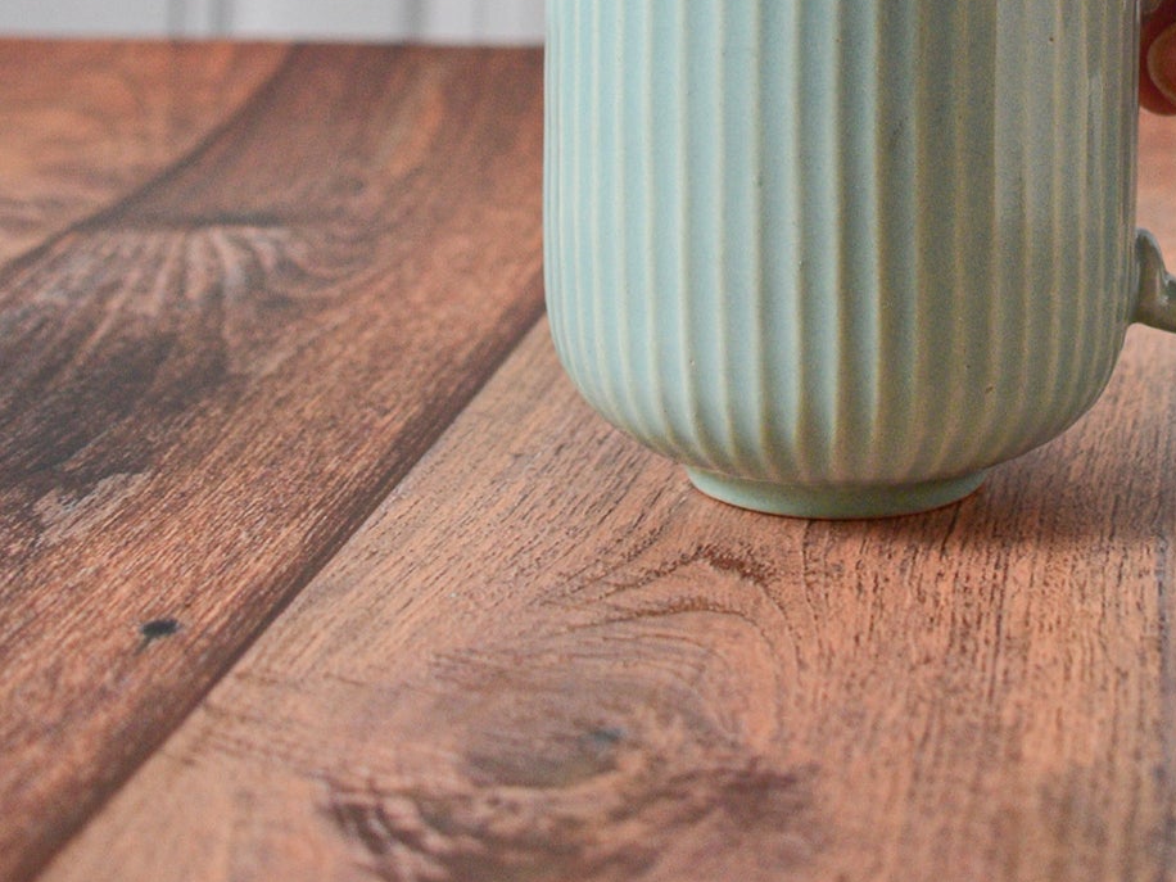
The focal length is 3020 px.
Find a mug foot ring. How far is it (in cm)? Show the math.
Location: (837, 496)
Edges: (688, 476), (971, 492)
Size in pixels = √((971 − 688)² + (492 − 476)²) = 283 px
True size ≈ 4.1 cm
Distance from the camera = focal length × true size / size in pixels = 3020 × 4.1 / 283 = 43.8 cm
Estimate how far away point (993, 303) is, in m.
0.415
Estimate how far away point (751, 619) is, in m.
0.400
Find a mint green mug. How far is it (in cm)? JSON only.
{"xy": [868, 136], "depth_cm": 40.6}
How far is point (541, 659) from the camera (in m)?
0.389
